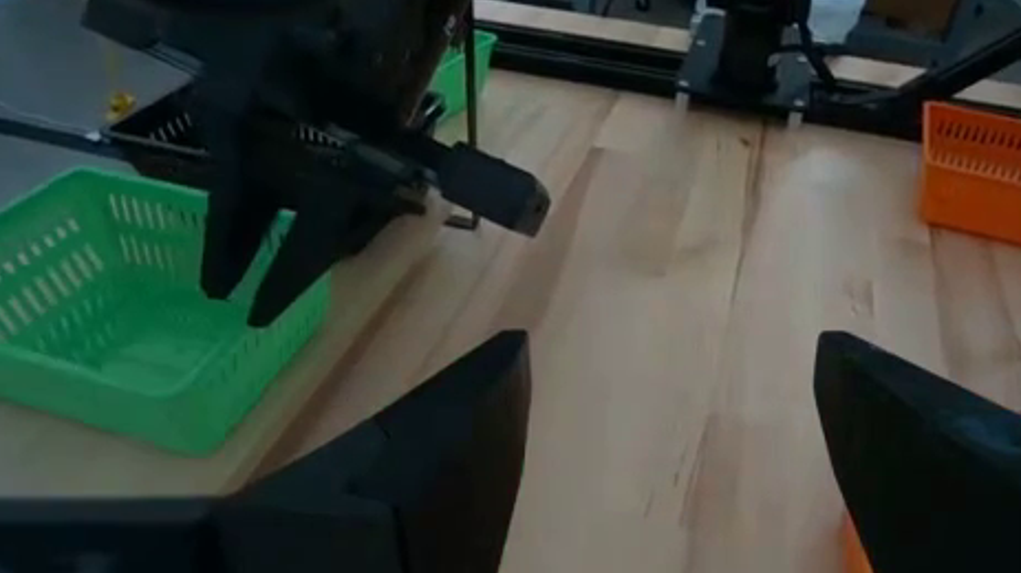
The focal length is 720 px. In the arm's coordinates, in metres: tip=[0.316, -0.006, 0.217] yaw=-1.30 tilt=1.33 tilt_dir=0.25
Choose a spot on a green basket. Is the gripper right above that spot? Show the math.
Green basket: pixel (67, 322)
Spot straight below the gripper: below the image
Offset right in the image ≈ -0.265 m
Offset up in the image ≈ 0.182 m
Image right, in the arm's axes = (cos(yaw), sin(yaw)) = (cos(-1.30), sin(-1.30)) = (0.267, -0.964)
Image up, in the arm's axes = (-sin(yaw), cos(yaw)) = (0.964, 0.267)
Move = offset right × image right + offset up × image up = -0.265 × (0.267, -0.964) + 0.182 × (0.964, 0.267) = (0.105, 0.304) m
New position = tip + move = (0.316, -0.006) + (0.105, 0.304) = (0.421, 0.298) m
Length of the move = √(0.105² + 0.304²) = 0.322 m
Lined up (within 0.02 m)? 0.322 ≥ 0.02, so no
